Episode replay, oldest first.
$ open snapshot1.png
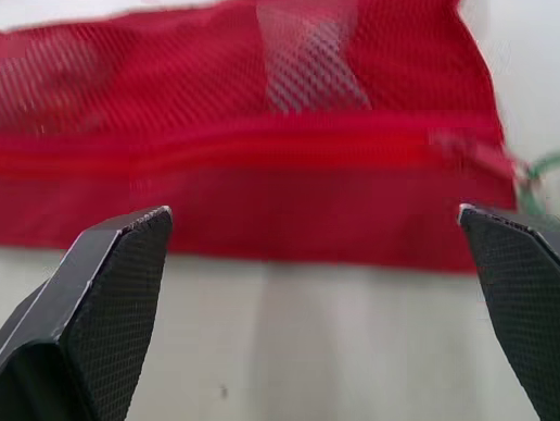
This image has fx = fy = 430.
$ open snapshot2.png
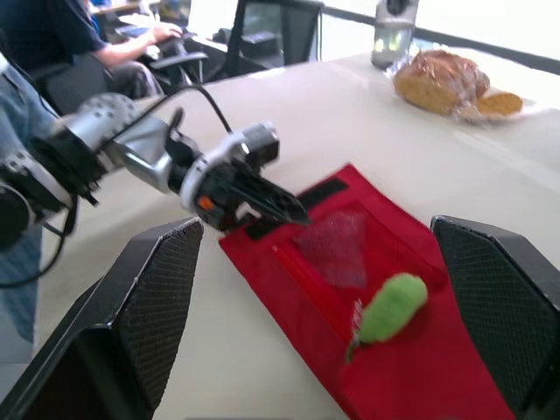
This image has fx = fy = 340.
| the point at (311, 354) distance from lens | 26.1 cm |
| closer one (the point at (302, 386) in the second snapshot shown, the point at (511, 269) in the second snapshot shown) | the point at (511, 269) in the second snapshot shown |
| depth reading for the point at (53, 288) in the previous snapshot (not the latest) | 6.3 cm |
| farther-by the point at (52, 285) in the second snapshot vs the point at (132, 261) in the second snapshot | 26.3 cm |
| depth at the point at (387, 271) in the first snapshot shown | 11.3 cm |
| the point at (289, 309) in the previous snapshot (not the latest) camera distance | 12.4 cm |
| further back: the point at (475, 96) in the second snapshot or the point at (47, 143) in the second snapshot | the point at (475, 96) in the second snapshot |
